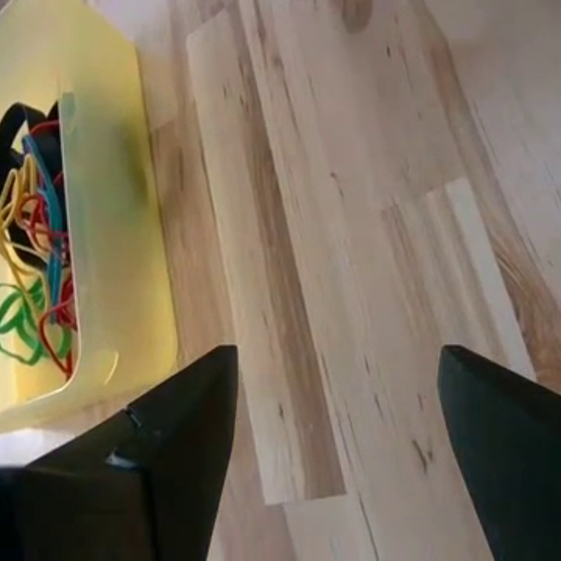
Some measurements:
Which vertical adjustment, up or down in the camera picture, aims the jaws straight at the yellow bin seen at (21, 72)?
A) down
B) up
B
To center the gripper on the yellow bin, go left or right?
A) left
B) right
A
Determine if the end effector, advanced 18 cm along its pointing direction, would still be short of the yellow bin.
A) Yes
B) No
A
